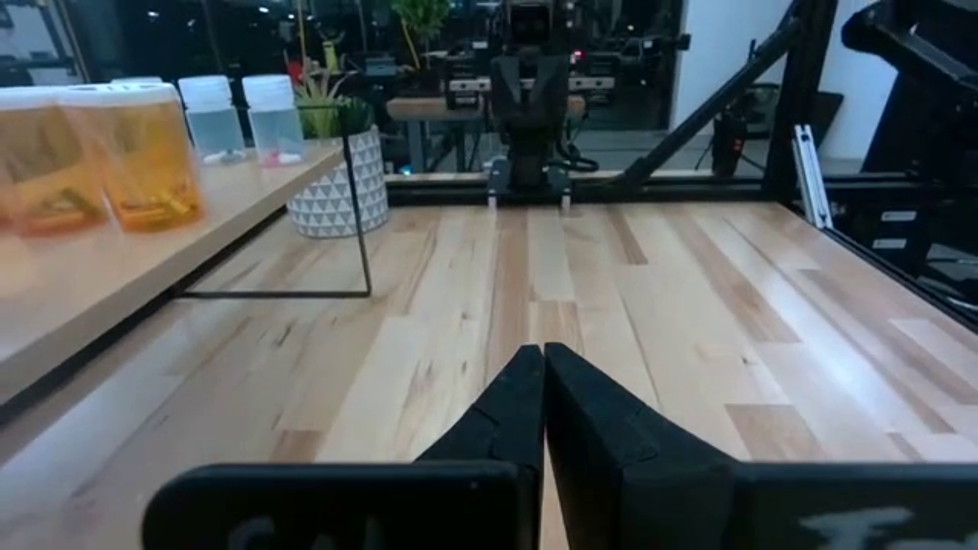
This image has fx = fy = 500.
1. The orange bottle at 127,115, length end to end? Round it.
roughly 3 in
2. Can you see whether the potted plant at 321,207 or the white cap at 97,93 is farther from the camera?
the potted plant
